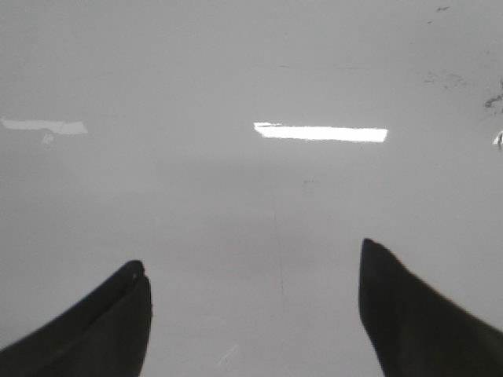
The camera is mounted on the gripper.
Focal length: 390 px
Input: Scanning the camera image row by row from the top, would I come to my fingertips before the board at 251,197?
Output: no
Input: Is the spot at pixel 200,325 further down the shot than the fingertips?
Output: yes
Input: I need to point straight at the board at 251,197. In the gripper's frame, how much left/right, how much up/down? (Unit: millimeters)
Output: 2 mm to the left, 65 mm down
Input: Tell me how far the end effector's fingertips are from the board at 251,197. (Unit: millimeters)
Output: 228 mm
